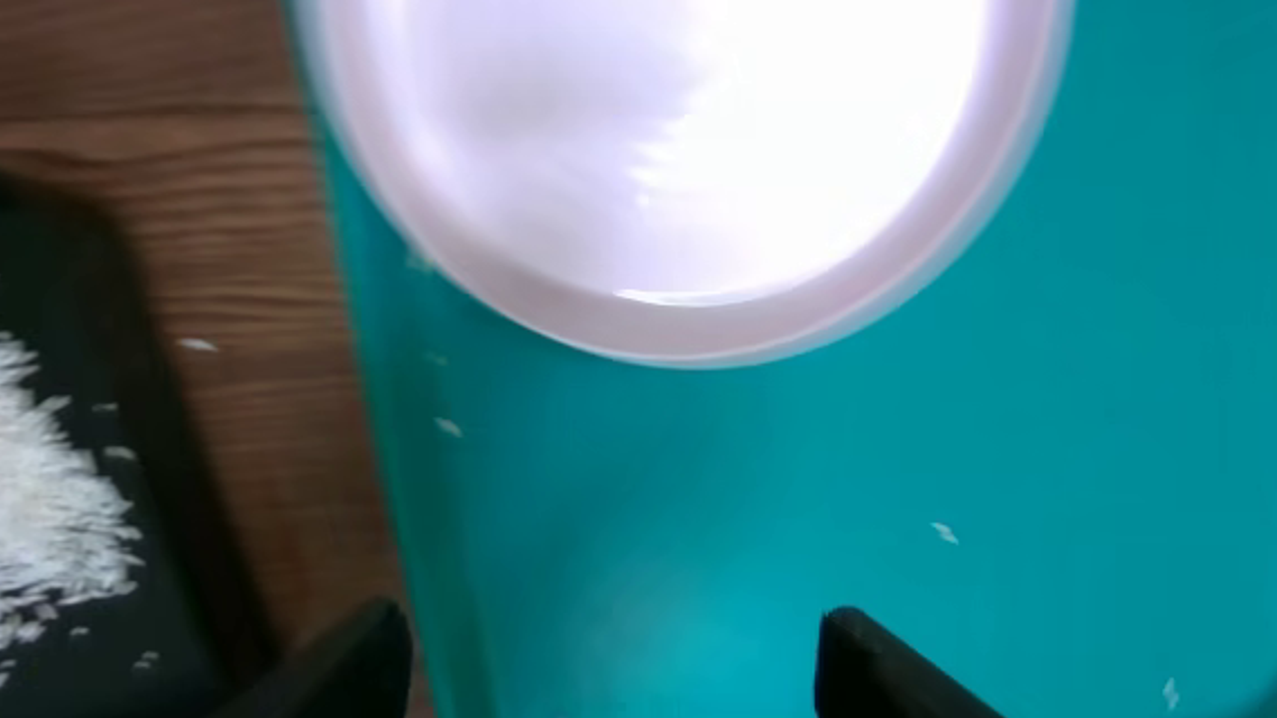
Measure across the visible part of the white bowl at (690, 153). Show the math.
Physical span ≈ 18.4 cm
Edges: (357, 168), (1017, 168)
Span in the image = 1017 - 357 = 660 px
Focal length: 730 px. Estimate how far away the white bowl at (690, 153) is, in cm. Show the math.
Distance from the camera = focal length * physical span / span in the image = 730 * 18.4 / 660 = 20.4 cm
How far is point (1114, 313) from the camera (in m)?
0.220
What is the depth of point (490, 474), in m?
0.221
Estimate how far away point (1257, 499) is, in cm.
23.5
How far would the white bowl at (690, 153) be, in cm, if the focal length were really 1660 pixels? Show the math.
Distance from the camera = focal length * physical span / span in the image = 1660 * 18.4 / 660 = 46.3 cm
